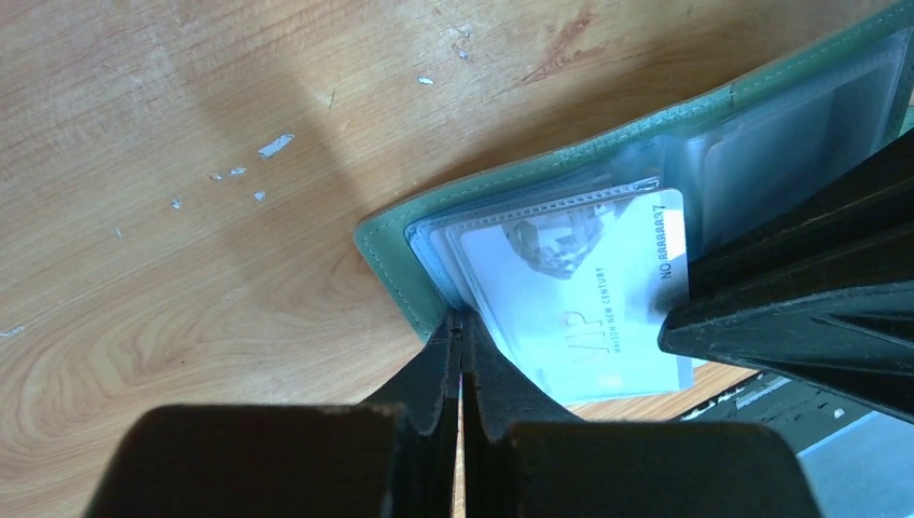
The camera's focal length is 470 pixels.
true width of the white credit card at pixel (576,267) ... 5.7 cm
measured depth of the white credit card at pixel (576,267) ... 12.4 cm
